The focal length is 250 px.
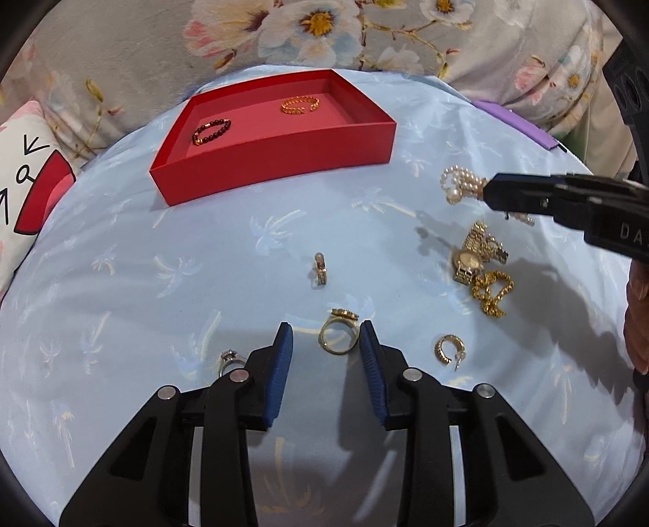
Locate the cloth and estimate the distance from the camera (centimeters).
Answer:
(162, 284), 15.5 centimeters

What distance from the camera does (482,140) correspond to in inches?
12.50

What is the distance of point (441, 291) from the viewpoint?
146mm

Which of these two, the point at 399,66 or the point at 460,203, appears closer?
the point at 460,203

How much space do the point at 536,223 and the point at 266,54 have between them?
53.8 centimetres

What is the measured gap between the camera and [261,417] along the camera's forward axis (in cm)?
6.2

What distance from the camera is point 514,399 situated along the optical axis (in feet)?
0.314

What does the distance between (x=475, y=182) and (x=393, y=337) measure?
0.349ft

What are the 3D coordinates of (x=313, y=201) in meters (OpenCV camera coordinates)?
(-0.009, -0.052, 0.206)

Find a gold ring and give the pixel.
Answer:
[339, 335]

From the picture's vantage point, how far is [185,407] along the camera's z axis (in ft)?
0.207

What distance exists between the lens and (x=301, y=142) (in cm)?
20.3

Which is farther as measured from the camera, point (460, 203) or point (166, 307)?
point (460, 203)

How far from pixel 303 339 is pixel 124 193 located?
31.3cm

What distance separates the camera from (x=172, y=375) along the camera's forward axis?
0.114 meters

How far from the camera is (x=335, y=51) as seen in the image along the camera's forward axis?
1.286ft

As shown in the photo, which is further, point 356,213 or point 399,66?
point 399,66

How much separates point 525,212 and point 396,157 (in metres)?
0.182

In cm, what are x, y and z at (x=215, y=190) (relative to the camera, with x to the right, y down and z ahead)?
(-10.6, -7.1, 21.9)
